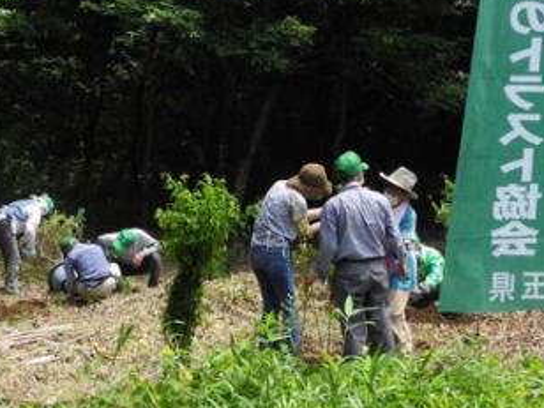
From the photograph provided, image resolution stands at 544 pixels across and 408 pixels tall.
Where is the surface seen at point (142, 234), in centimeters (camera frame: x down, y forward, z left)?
(38, 1367, 164)

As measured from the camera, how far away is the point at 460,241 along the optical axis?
4913 millimetres

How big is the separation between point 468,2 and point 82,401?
1480cm

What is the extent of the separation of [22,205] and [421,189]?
13.2m

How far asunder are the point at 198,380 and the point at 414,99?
1460 cm

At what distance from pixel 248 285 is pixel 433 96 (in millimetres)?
7664

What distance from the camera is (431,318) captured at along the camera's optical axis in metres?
10.4

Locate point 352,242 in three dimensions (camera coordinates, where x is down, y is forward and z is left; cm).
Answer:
(25, 729, -52)

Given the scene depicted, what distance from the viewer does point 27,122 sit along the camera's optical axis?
85.0 ft

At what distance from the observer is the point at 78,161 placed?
26234mm

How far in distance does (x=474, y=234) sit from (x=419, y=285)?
5.51 m

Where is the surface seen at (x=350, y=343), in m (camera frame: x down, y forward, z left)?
(0.90, 7.22, -0.50)

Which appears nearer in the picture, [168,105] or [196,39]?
[196,39]

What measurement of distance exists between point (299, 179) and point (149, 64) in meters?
14.6

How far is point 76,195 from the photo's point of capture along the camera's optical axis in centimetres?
2313

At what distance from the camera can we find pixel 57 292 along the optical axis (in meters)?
12.4

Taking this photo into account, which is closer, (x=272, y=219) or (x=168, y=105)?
(x=272, y=219)

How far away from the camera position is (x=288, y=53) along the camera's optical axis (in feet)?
64.8

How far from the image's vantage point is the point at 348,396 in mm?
5415

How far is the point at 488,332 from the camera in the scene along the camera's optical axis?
989 centimetres

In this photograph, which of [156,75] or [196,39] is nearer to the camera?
[196,39]

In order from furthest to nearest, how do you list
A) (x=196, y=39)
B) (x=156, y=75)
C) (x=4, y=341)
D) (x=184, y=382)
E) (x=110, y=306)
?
(x=156, y=75) > (x=196, y=39) > (x=110, y=306) > (x=4, y=341) > (x=184, y=382)

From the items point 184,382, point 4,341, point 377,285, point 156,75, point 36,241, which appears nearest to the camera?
point 184,382
